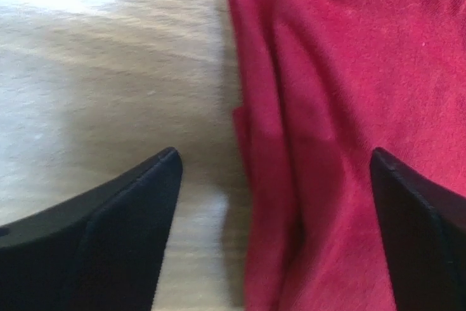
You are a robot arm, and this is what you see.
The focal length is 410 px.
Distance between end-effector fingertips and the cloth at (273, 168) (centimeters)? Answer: That's about 1.1cm.
